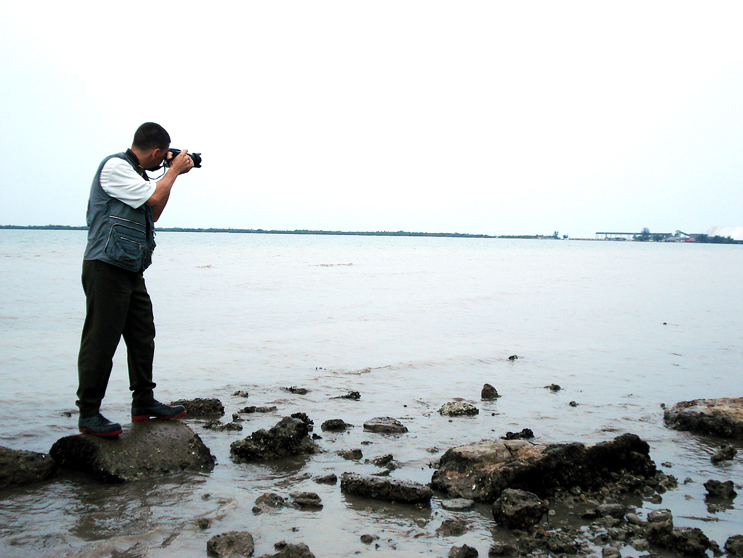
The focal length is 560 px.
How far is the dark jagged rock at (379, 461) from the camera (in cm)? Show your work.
Endpoints: (365, 462), (392, 455)
Physical size ~ 22.1 cm
Apparent size = sqrt((392 - 365)**2 + (462 - 455)**2) = 28 px
Depth = focal length * physical size / apparent size = 560 * 22.1 / 28 = 442.0 cm
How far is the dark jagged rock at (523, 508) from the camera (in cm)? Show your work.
Endpoints: (492, 508), (548, 508)
Physical size ~ 34.1 cm
Apparent size = 548 - 492 = 56 px
Depth = focal length * physical size / apparent size = 560 * 34.1 / 56 = 341.0 cm
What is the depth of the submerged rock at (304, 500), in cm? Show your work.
Endpoints: (290, 496), (320, 497)
Physical size ~ 19.2 cm
Apparent size = sqrt((320 - 290)**2 + (497 - 496)**2) = 30 px
Depth = focal length * physical size / apparent size = 560 * 19.2 / 30 = 358.4 cm
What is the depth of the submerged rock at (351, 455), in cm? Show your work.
Endpoints: (337, 454), (362, 453)
Physical size ~ 19.9 cm
Apparent size = sqrt((362 - 337)**2 + (454 - 453)**2) = 25 px
Depth = focal length * physical size / apparent size = 560 * 19.9 / 25 = 445.8 cm
